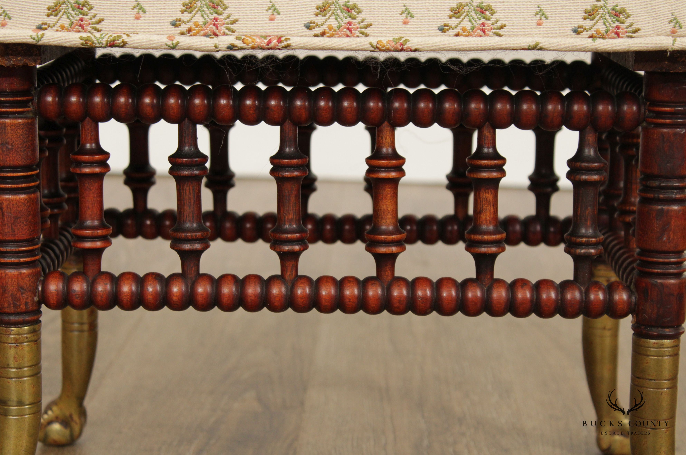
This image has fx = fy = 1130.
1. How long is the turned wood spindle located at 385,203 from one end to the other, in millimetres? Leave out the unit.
112
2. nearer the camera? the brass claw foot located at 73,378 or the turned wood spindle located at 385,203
turned wood spindle
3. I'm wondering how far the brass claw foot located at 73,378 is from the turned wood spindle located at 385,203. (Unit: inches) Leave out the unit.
14.4
